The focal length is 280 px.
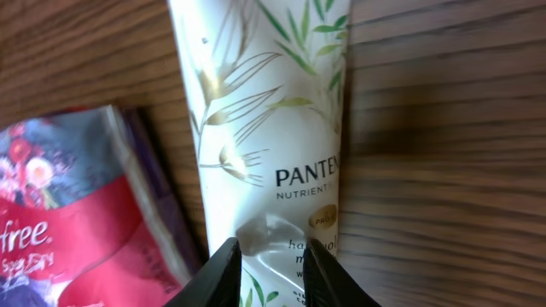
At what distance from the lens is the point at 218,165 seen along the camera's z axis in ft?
0.308

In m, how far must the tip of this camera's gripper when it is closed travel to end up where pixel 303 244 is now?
0.013

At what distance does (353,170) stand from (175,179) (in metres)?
0.101

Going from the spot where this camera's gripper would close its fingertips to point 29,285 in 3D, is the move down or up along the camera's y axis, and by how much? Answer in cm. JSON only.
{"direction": "down", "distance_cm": 2.8}

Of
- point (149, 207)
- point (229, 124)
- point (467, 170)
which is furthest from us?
point (149, 207)

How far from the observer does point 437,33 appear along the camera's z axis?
0.104 metres

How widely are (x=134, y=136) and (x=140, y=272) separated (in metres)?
0.066

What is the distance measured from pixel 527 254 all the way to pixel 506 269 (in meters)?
0.010

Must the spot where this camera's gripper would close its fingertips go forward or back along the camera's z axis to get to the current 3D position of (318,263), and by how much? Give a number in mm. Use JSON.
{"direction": "back", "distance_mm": 21}

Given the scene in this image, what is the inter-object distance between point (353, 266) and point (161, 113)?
131 millimetres

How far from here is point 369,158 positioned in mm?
123

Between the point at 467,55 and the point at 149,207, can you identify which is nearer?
the point at 467,55

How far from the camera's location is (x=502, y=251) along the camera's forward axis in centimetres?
11.5

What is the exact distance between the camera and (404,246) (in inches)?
5.03

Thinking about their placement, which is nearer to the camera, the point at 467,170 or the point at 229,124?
the point at 229,124

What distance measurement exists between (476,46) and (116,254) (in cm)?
16.7

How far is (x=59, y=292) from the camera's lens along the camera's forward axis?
0.408 ft

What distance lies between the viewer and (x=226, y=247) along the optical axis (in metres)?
0.084

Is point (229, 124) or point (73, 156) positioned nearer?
point (229, 124)

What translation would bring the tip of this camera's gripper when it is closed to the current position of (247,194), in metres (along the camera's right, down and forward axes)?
(-0.008, -0.020, 0.000)

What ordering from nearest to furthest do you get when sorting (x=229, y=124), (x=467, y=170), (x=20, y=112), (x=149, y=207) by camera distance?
(x=229, y=124), (x=467, y=170), (x=149, y=207), (x=20, y=112)

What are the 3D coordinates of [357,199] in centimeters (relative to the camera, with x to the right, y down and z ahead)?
(4.1, 2.2, 13.0)

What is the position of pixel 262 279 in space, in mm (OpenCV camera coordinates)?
(-3, 48, 103)

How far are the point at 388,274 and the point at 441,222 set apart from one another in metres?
0.036

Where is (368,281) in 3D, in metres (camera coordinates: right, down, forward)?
(0.049, 0.065, 0.138)

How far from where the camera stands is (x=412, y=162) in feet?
0.387

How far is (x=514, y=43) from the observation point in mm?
97
